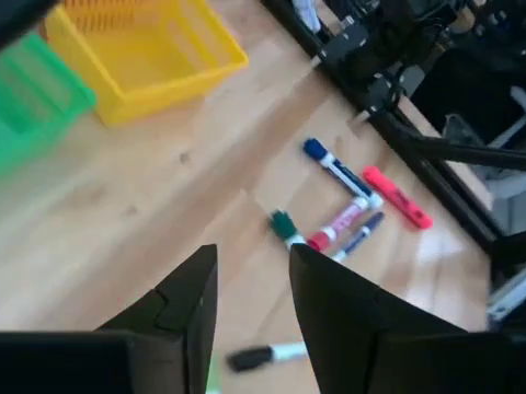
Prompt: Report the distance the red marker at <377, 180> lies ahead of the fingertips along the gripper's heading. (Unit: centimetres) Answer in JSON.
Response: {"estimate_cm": 34.3}

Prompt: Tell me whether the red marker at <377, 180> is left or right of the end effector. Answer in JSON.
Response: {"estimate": "right"}

